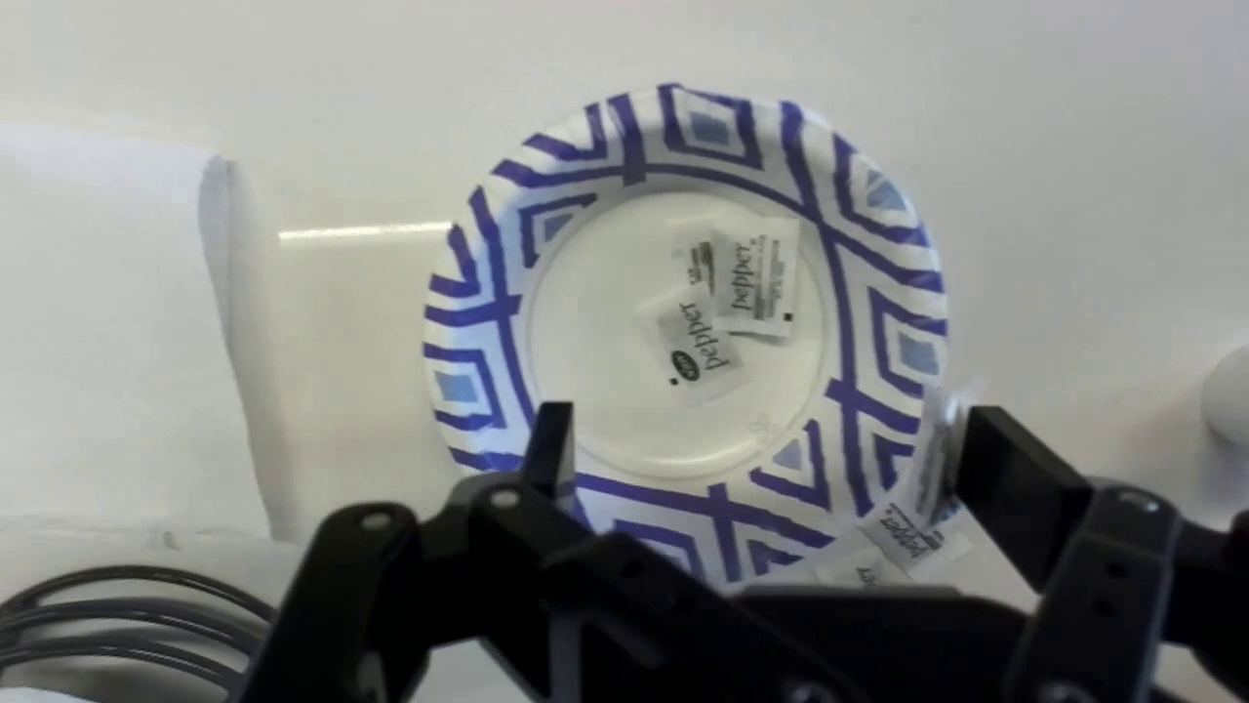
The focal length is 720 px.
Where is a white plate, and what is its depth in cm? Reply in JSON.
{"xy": [739, 476], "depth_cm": 24.4}
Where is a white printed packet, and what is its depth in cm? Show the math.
Position in the image: (696, 352)
Endpoints: (666, 294), (718, 397)
Size in pixels = √((718 - 666)² + (397 - 294)²) = 115 px
Physical size ≈ 3.9 cm
Distance = focal length × physical size / size in pixels = 720 × 3.9 / 115 = 24.4 cm
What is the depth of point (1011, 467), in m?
0.14
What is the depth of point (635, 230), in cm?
22.6
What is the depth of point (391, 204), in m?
0.22
